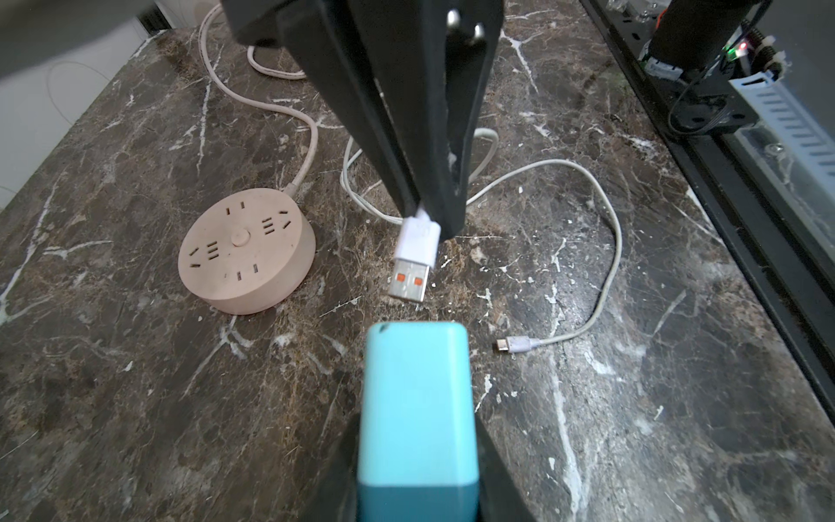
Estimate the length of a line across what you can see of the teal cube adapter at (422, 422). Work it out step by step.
Actual size ≈ 2.6 cm
Opposite edges: (360, 422), (475, 422)
Apparent size = 475 - 360 = 115 px
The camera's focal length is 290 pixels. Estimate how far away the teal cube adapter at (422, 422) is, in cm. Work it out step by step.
Distance from the camera = focal length * actual size / apparent size = 290 * 2.6 / 115 = 6.6 cm
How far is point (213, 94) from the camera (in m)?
0.40
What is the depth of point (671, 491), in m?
0.16
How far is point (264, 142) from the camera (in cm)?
33.7
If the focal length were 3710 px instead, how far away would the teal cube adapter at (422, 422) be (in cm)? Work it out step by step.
Distance from the camera = focal length * actual size / apparent size = 3710 * 2.6 / 115 = 83.9 cm
